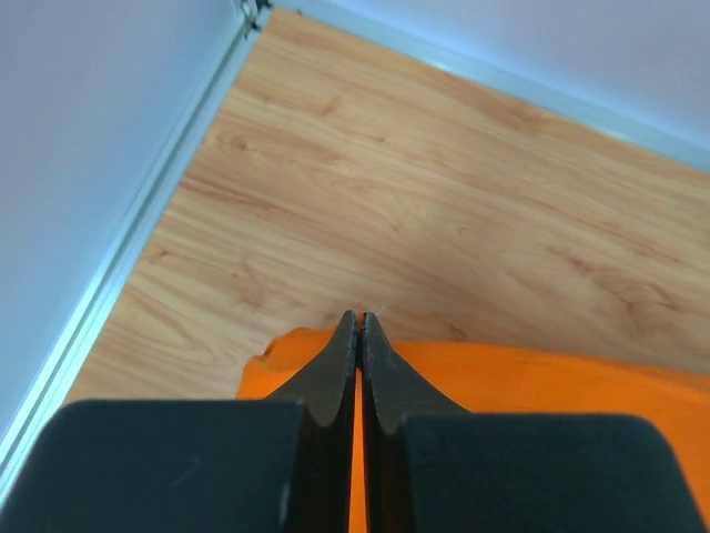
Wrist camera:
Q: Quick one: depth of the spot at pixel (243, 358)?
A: 368 mm.
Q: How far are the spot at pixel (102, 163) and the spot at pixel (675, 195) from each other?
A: 523 mm.
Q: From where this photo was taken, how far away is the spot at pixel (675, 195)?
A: 404 mm.
